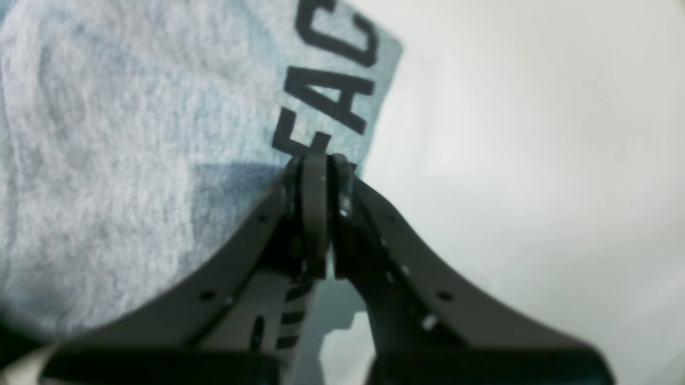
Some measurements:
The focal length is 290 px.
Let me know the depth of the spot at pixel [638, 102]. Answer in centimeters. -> Maybe 14.4 centimeters.
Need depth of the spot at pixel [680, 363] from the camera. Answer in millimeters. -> Somewhere near 175 millimeters.
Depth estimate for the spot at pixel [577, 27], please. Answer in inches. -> The spot at pixel [577, 27] sits about 5.3 inches away.
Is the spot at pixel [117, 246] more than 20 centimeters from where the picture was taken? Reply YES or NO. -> NO.
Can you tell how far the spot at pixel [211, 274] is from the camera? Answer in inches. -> The spot at pixel [211, 274] sits about 2.5 inches away.
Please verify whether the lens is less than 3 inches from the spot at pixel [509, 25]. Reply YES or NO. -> NO.
